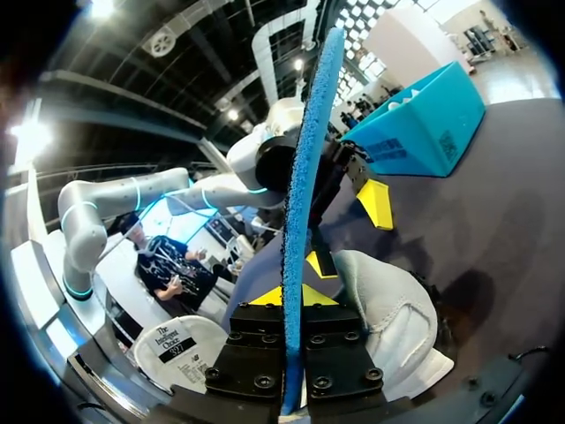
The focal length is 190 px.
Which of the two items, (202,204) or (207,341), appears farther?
(202,204)

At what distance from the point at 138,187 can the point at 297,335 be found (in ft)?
1.862

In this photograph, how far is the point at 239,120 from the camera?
6019 millimetres

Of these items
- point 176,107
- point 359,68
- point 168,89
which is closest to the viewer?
point 168,89

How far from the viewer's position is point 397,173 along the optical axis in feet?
1.249

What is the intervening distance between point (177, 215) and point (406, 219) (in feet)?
2.133

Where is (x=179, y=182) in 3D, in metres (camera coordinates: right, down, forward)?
(-0.391, -0.118, 0.536)

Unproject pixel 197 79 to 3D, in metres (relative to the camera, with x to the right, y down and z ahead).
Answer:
(-2.586, -3.661, 3.400)

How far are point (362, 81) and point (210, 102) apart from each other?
518.9cm

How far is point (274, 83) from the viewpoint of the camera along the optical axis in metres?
5.028

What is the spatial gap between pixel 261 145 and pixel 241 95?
6.401 m

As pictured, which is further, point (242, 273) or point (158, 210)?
point (158, 210)

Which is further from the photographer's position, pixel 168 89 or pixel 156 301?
pixel 168 89

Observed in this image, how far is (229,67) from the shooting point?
370.8cm

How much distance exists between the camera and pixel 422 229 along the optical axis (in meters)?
0.213

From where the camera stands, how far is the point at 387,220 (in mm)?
139

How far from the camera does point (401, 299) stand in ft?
0.244

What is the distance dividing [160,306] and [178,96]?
487.7 cm

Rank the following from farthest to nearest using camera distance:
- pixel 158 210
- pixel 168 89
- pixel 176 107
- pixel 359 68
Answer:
pixel 359 68 > pixel 176 107 > pixel 168 89 > pixel 158 210

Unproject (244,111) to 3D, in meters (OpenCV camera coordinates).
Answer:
(-1.822, -3.783, 5.734)

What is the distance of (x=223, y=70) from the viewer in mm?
3693

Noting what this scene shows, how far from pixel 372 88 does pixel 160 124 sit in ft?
22.060

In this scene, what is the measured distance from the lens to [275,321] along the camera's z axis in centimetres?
7.2
